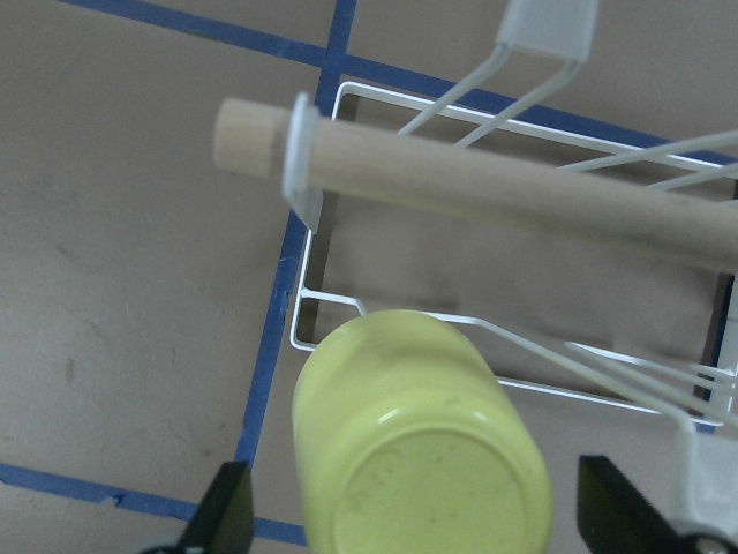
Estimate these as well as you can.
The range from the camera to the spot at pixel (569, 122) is 27.6 centimeters.
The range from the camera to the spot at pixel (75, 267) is 26.4 centimeters.
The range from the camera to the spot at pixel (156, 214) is 26.6 centimeters.
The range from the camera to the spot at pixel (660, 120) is 28.0 centimeters.
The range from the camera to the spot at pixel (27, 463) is 26.5 centimeters.
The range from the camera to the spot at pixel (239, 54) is 26.7 centimeters.
